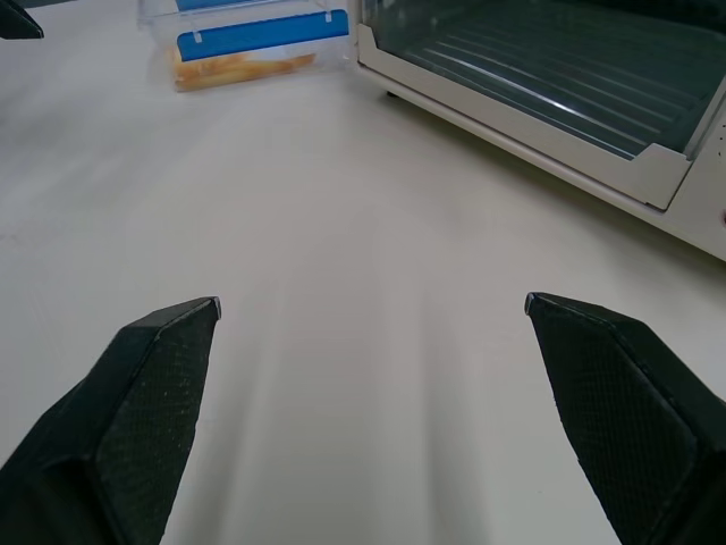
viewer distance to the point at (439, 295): 220 millimetres
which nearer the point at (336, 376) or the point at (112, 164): the point at (336, 376)
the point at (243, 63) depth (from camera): 398 millimetres
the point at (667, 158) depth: 203 millimetres
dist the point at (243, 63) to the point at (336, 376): 321 millimetres
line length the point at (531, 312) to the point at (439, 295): 118 millimetres
